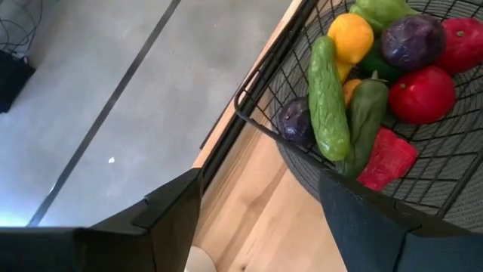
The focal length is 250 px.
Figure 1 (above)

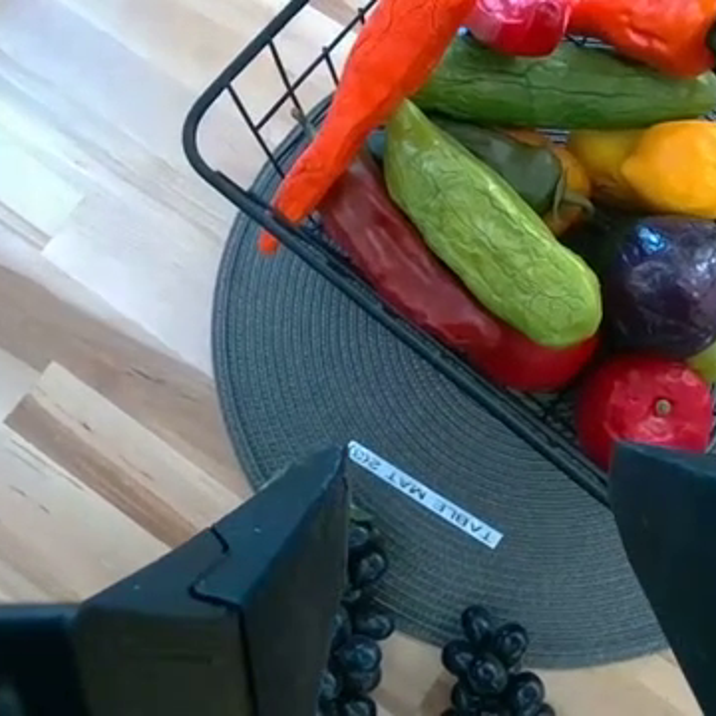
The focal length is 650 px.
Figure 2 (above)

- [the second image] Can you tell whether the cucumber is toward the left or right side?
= right
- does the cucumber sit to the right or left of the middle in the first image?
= right
